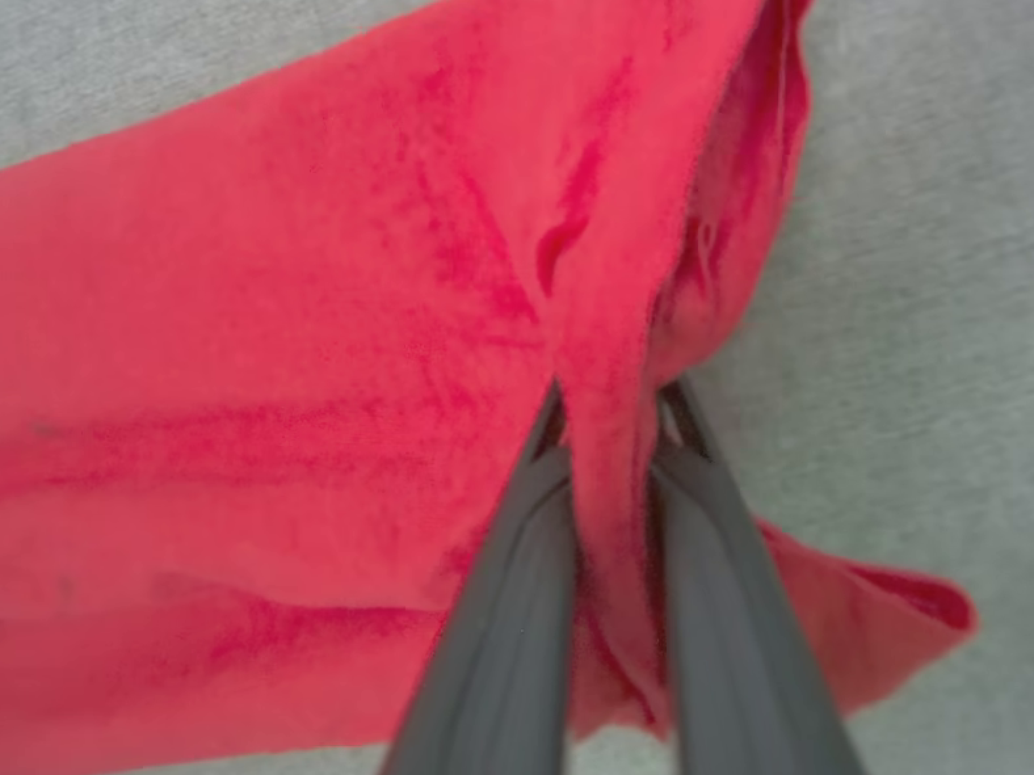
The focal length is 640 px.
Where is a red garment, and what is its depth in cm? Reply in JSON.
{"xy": [206, 348], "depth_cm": 14.1}
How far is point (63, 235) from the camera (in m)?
0.146
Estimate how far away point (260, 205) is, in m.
0.139
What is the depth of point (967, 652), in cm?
12.2
